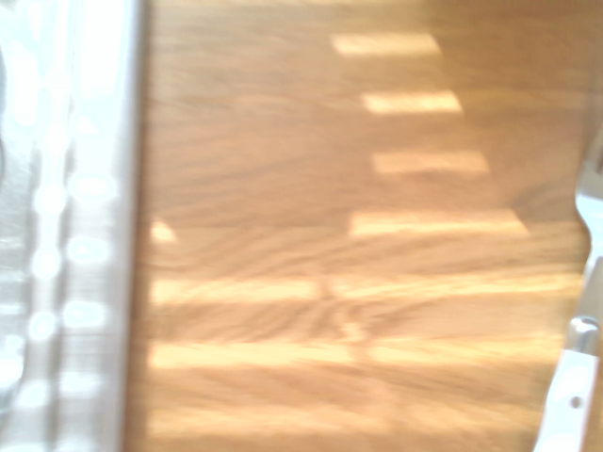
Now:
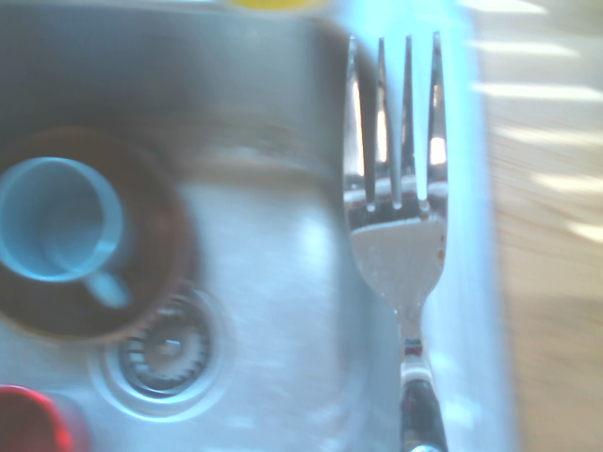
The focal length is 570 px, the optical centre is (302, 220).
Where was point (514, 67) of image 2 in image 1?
out of view
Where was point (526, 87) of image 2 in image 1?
out of view
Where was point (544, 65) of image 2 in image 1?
out of view
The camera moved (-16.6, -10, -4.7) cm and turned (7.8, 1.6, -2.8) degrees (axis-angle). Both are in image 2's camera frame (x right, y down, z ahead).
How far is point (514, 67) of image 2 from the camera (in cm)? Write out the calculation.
Match in image 1: out of view, so can't triangulate
Estimated depth ~ 32.0 cm
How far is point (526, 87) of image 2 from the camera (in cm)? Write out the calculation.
Match in image 1: out of view, so can't triangulate
Estimated depth ~ 31.8 cm
